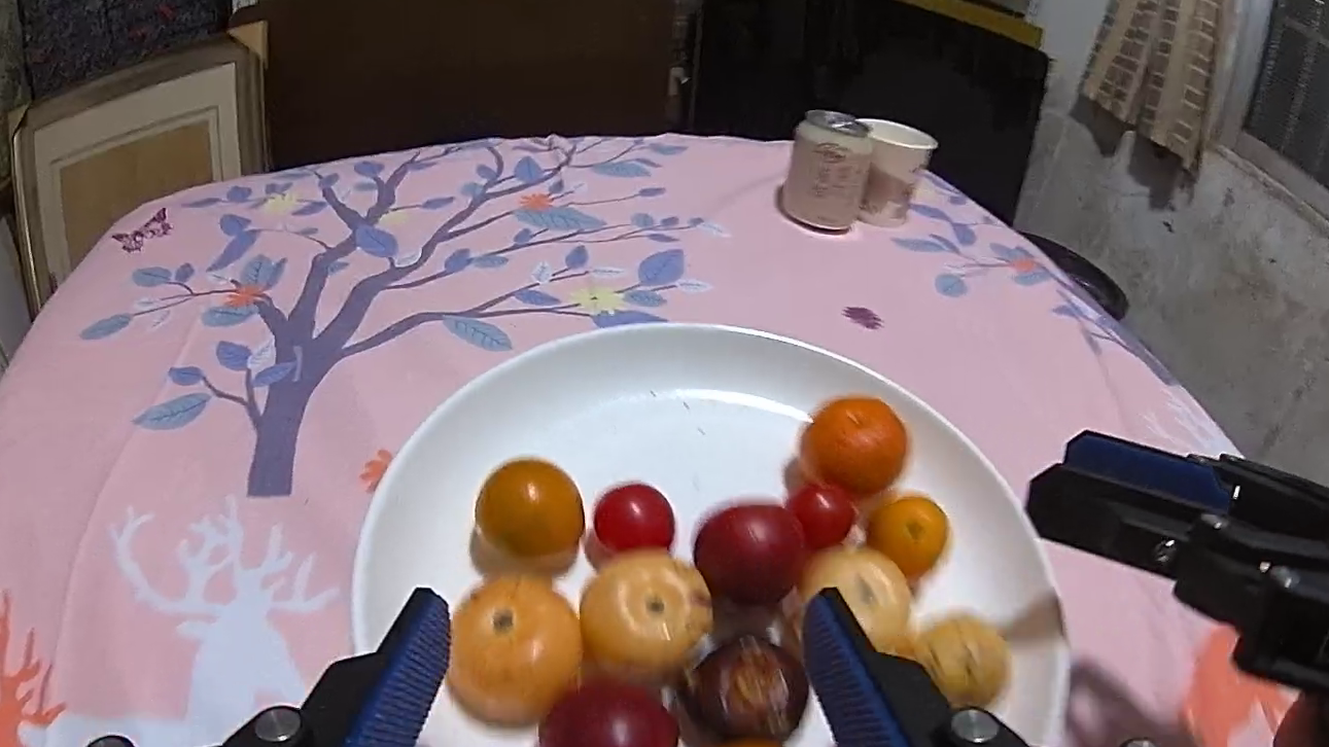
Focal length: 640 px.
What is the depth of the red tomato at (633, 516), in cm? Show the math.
Physical span ≈ 2.9 cm
Edge pixels: (593, 519), (673, 515)
Span in pixels = √((673 - 593)² + (519 - 515)²) = 80 px
Distance = focal length · physical span / span in pixels = 640 · 2.9 / 80 = 23.2 cm
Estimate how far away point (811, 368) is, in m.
0.294
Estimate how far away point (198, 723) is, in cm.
16.6
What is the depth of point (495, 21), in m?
1.028
